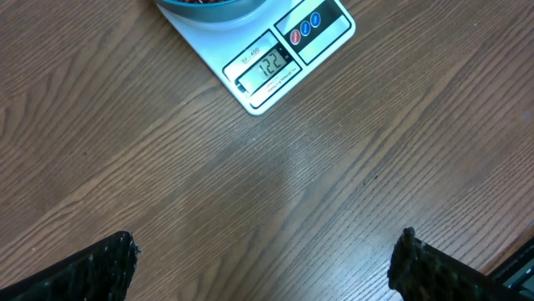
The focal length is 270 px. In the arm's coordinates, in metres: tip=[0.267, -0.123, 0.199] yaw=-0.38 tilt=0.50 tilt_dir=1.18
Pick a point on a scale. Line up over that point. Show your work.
Scale: at (262, 49)
Spot straight below the gripper: (266, 190)
Gap right in the picture ≈ -0.006 m
Gap up in the picture ≈ 0.149 m
Picture right, in the arm's axes = (cos(yaw), sin(yaw)) = (cos(-0.38), sin(-0.38)) = (0.929, -0.371)
Picture up, in the arm's axes = (-sin(yaw), cos(yaw)) = (0.371, 0.929)
Move = gap right × picture right + gap up × picture up = -0.006 × (0.929, -0.371) + 0.149 × (0.371, 0.929) = (0.050, 0.141) m
Goal = tip + move = (0.267, -0.123) + (0.050, 0.141) = (0.317, 0.018) m
Length of the move = √(0.050² + 0.141²) = 0.150 m
Lined up already (within 0.02 m)? 0.150 ≥ 0.02, so no
